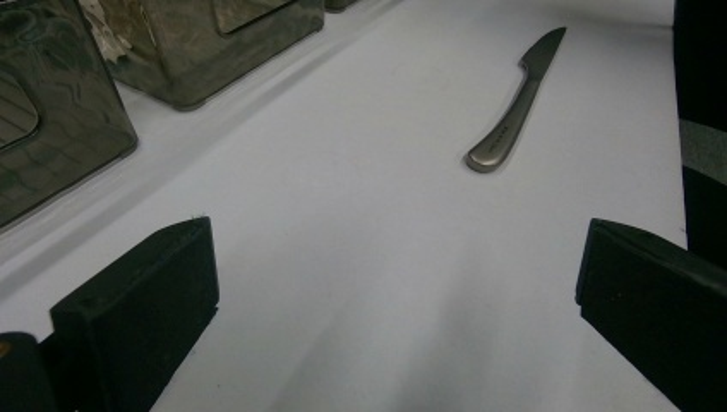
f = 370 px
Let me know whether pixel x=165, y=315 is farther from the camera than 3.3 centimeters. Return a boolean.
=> true
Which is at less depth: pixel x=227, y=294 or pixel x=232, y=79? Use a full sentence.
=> Weighing pixel x=227, y=294 against pixel x=232, y=79 for camera distance, the nearer is pixel x=227, y=294.
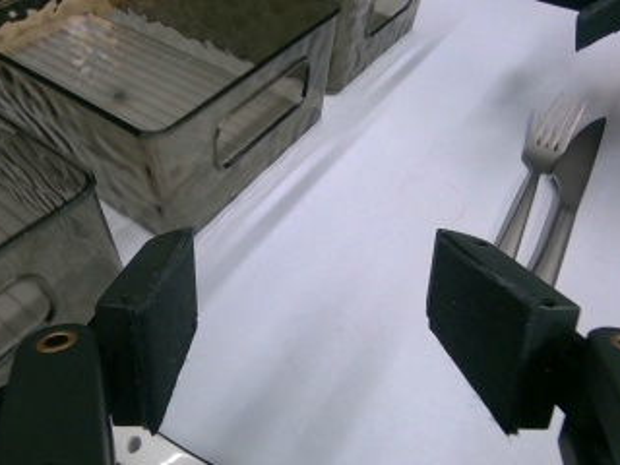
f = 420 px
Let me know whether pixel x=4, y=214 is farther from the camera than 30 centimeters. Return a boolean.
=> false
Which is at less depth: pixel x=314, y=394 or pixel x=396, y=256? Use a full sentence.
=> Weighing pixel x=314, y=394 against pixel x=396, y=256 for camera distance, the nearer is pixel x=314, y=394.
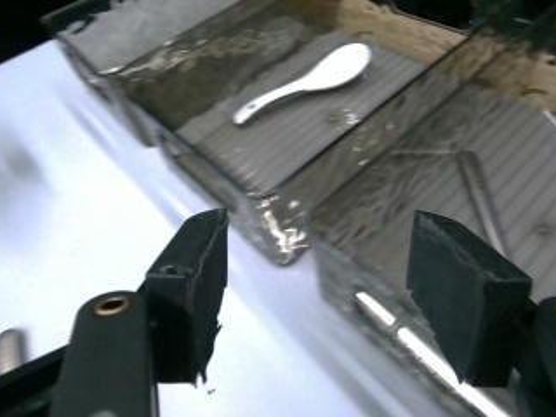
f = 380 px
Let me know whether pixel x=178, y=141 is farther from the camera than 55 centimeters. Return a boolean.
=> false
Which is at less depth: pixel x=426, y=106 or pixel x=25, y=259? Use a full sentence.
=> Weighing pixel x=426, y=106 against pixel x=25, y=259 for camera distance, the nearer is pixel x=426, y=106.
